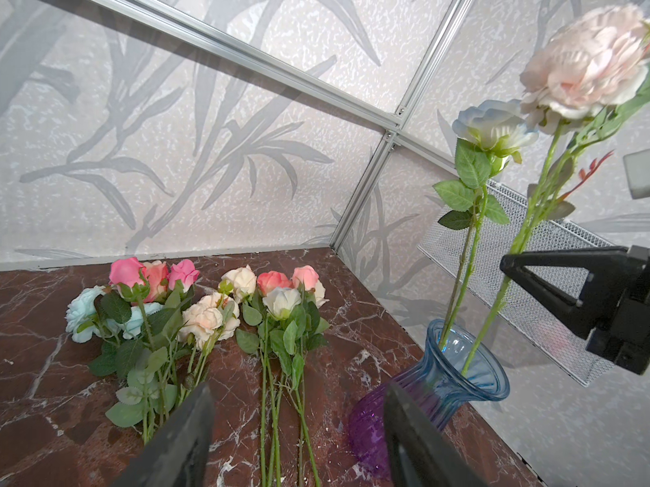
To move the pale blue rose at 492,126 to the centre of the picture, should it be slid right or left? Left
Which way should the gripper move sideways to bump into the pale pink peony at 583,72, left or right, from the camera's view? Right
